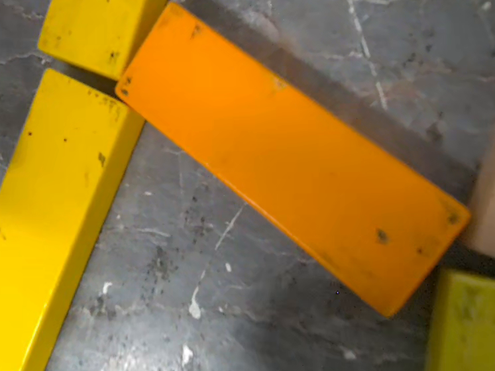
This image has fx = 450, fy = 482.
Of the yellow block at (82,129) and the skewed orange block at (365,214), which sits deeper in the scene? Out of the yellow block at (82,129) and the skewed orange block at (365,214), the one further from the camera is the yellow block.
Looking at the skewed orange block at (365,214), how wide is it? The true width of the skewed orange block at (365,214) is 2.8 cm.
how big is the skewed orange block at (365,214) lengthwise Taking its longest dimension, the skewed orange block at (365,214) measures about 8.7 cm.
